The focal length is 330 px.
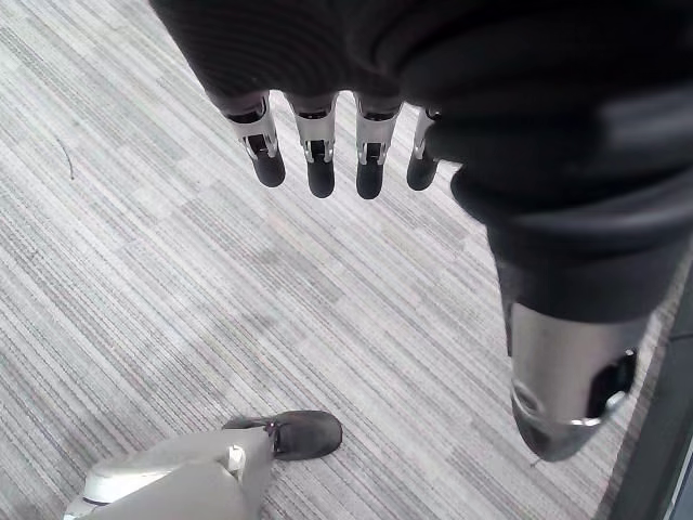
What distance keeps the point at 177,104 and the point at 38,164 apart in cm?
27.6

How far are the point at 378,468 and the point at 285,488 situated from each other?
0.473 feet

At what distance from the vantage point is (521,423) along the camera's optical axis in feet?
0.325

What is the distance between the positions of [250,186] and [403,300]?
1.246 feet

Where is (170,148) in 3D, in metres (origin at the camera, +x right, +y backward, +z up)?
(-0.374, -0.665, 0.240)

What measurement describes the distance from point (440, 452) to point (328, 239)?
0.421m

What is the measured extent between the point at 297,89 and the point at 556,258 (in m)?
0.078

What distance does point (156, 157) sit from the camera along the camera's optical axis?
2.143ft

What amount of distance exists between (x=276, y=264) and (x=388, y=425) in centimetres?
34.1

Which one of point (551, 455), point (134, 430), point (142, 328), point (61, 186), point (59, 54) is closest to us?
point (551, 455)

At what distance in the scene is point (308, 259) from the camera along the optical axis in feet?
2.076

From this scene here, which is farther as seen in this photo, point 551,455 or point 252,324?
point 252,324

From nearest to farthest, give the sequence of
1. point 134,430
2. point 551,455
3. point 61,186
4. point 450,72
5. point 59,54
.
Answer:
point 450,72, point 551,455, point 134,430, point 61,186, point 59,54

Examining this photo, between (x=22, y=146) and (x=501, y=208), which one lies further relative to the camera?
(x=22, y=146)

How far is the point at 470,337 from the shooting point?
2.040ft

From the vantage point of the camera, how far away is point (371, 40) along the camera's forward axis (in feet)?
0.208

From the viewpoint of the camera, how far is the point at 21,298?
523 millimetres

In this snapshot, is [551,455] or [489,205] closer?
[489,205]

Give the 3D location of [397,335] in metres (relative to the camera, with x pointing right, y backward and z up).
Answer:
(0.075, -0.604, -0.121)

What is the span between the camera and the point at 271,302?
590 millimetres

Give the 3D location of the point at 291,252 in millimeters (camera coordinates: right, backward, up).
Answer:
(-125, -632, 31)

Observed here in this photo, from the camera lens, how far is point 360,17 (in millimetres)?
61

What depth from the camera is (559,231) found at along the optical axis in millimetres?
63
